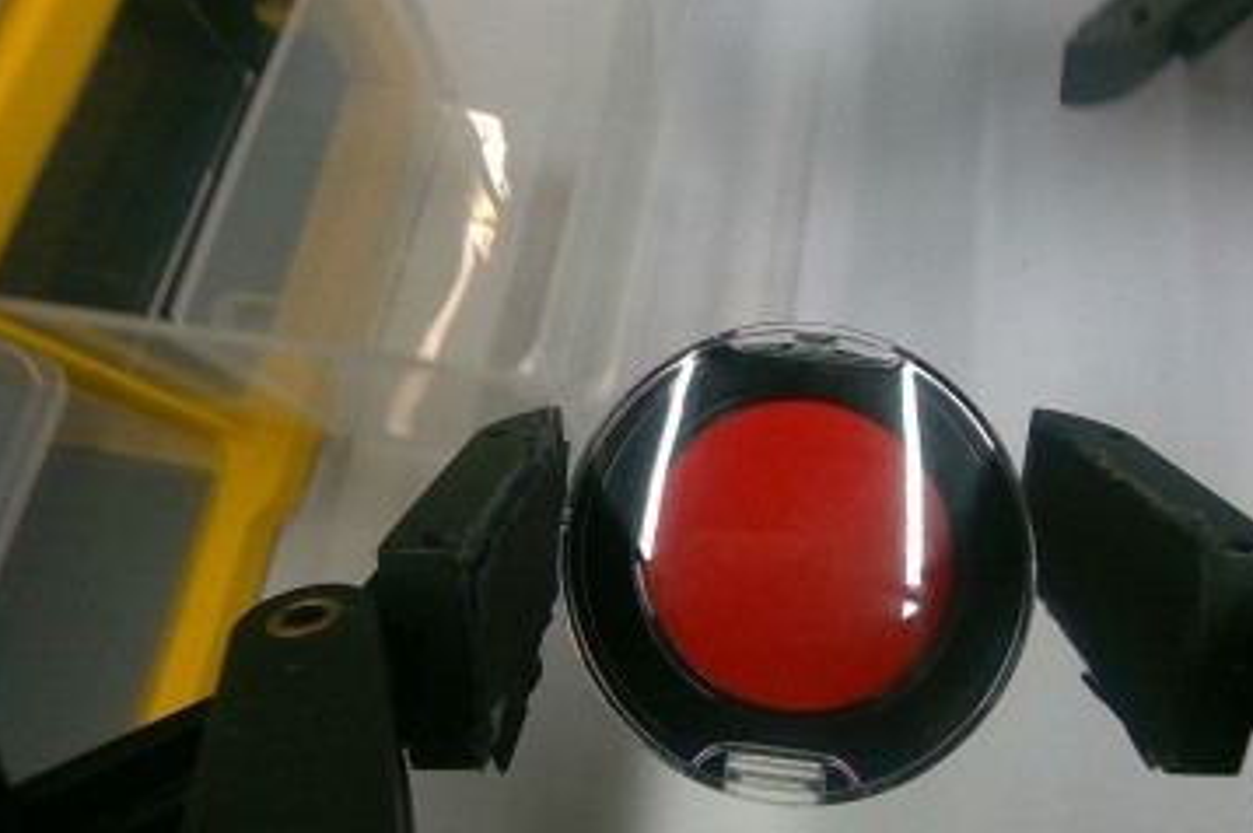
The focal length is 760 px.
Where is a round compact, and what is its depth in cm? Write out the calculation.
Position in the image: (796, 540)
Edge pixels: (565, 563), (1030, 563)
Span in the image = 1030 − 565 = 465 px
Actual span ≈ 5.2 cm
Depth = focal length × actual span / span in the image = 760 × 5.2 / 465 = 8.5 cm
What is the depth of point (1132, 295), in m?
0.252
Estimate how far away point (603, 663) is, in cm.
8.2
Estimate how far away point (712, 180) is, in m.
0.263
